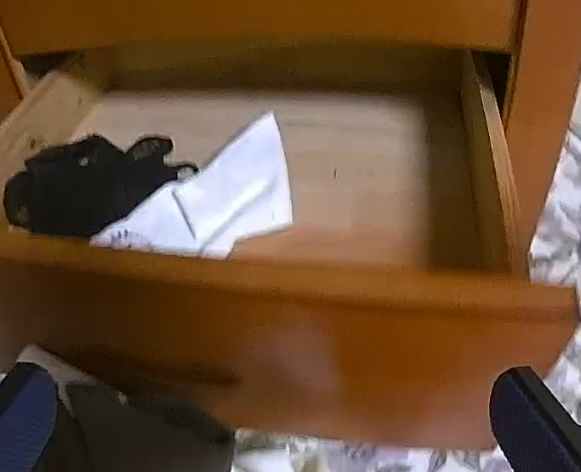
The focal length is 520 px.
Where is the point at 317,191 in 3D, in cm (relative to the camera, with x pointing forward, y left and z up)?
(37.2, -2.0, 3.1)

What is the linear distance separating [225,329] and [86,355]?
4.10 inches

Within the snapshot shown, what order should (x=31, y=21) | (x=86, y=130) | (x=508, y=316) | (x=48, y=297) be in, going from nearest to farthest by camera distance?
(x=508, y=316), (x=48, y=297), (x=31, y=21), (x=86, y=130)

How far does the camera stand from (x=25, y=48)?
35.8cm

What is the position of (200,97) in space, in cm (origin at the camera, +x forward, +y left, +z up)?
(46.7, 8.3, 12.8)

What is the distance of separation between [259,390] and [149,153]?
20.9 centimetres

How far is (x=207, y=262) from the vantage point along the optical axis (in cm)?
20.4

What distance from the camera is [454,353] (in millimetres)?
201

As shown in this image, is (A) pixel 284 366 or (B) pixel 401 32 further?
(B) pixel 401 32

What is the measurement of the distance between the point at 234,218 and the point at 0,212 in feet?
0.599

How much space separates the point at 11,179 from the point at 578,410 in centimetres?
51.5

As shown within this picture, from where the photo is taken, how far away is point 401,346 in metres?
0.203

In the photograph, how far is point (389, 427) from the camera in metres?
0.264

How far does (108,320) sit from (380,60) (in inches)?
12.92

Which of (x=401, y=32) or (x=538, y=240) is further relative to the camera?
(x=538, y=240)

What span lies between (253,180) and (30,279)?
0.577ft

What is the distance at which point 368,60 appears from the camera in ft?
1.448

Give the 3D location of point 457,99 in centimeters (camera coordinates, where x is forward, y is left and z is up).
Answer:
(43.7, -14.9, 11.9)

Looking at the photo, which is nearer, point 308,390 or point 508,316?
point 508,316

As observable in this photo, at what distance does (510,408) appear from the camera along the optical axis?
0.336ft

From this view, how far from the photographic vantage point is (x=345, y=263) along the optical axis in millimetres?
328

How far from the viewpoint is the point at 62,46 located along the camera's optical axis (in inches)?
13.89

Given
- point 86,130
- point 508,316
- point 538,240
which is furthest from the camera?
point 538,240
